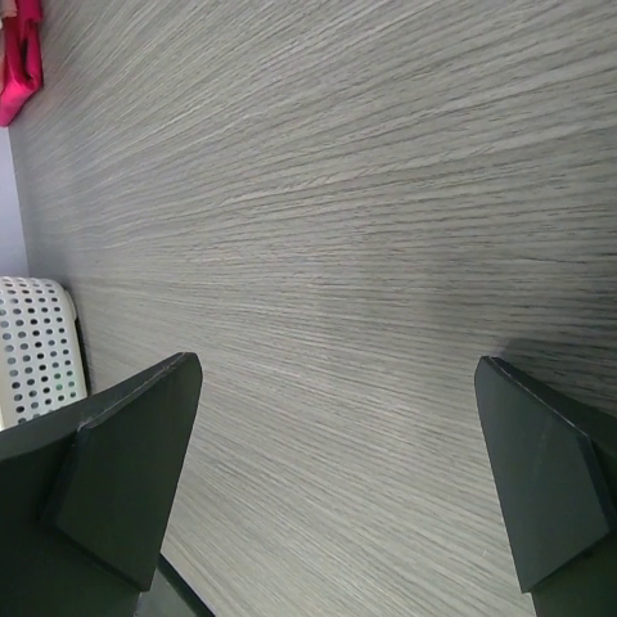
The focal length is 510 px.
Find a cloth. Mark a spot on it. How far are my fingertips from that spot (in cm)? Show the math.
Where the fingertips would meet: pixel (334, 368), depth: about 14.9 cm
Cloth: pixel (23, 57), depth: about 48.3 cm
Ahead = object depth - fingertip depth = 48.3 - 14.9 = 33.4 cm
Right of the fingertips: about -30.8 cm
Down from the fingertips: about -26.1 cm
Total distance = sqrt(ahead^2 + right^2 + down^2) = sqrt(33.4^2 + (-30.8)^2 + (-26.1)^2) = 52.4 cm
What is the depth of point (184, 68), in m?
0.269
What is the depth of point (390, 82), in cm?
16.5
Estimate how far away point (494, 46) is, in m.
0.136
